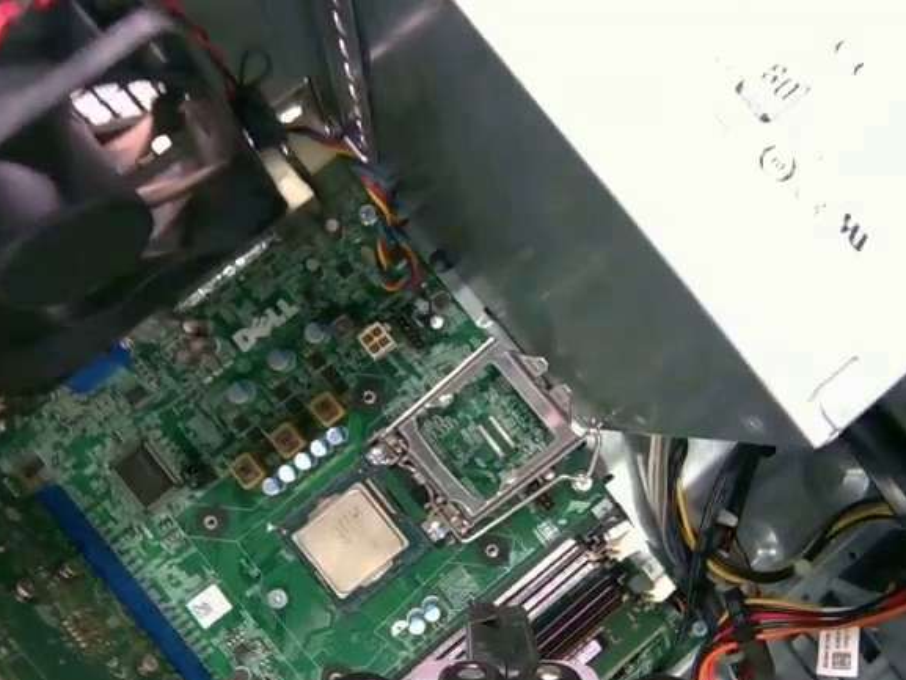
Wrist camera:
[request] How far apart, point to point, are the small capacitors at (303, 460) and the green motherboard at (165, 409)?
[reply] 5.8cm
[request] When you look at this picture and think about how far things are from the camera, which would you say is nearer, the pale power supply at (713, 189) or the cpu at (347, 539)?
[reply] The pale power supply
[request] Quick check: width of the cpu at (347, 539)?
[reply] 3.4cm
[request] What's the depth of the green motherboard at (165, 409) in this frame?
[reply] 23.4cm
